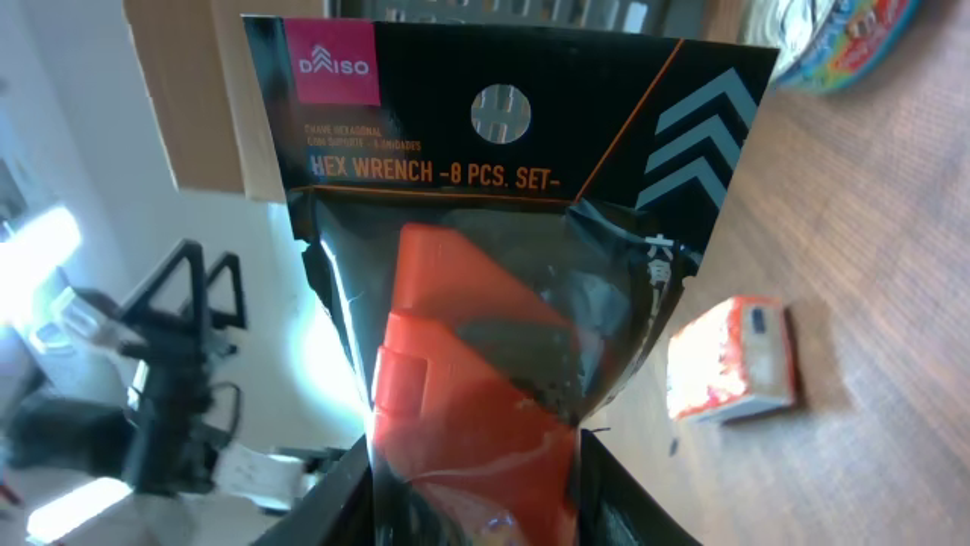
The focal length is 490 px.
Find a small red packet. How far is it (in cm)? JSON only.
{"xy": [729, 354], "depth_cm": 23.2}
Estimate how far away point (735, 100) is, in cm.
7.8
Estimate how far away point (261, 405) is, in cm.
355.1
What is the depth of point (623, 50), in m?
0.076
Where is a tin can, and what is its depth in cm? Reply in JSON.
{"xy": [834, 35], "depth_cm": 19.9}
